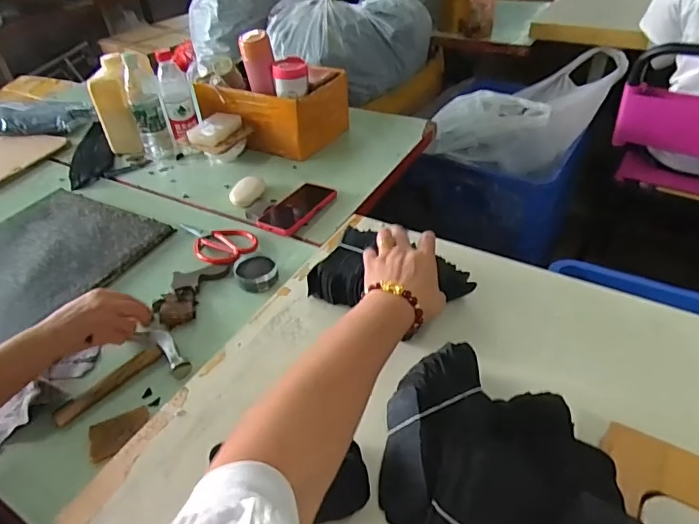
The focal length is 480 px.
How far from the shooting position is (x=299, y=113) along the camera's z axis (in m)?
0.981

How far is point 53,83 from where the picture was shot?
1.743 metres

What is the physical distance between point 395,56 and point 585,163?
2.497 ft

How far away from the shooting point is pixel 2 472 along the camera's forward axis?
1.788 ft

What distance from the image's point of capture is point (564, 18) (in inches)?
72.15

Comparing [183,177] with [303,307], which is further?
[183,177]

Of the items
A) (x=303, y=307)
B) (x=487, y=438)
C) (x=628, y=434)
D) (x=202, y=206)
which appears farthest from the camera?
(x=202, y=206)

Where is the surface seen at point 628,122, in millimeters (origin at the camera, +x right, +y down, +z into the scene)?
(683, -342, 1213)

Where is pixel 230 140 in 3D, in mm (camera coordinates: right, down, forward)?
(-253, -258, 1008)

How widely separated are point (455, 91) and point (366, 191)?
3.653ft

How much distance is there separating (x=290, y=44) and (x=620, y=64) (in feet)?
3.200

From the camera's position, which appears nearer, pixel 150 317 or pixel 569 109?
pixel 150 317

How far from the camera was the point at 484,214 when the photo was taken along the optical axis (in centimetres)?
131.4

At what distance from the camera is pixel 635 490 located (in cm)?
41.3

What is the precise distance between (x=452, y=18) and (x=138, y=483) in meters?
1.764

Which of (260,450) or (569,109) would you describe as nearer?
(260,450)

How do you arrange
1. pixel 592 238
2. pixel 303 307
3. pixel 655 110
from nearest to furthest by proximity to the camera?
pixel 303 307 → pixel 655 110 → pixel 592 238

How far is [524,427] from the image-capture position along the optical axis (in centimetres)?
39.9

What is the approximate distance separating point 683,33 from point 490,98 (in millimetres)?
453

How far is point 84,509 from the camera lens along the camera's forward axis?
0.439 metres

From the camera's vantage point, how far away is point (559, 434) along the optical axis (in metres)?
0.398

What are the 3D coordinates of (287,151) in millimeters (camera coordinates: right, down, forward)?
(-135, -241, 1040)

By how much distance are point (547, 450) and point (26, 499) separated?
0.566m
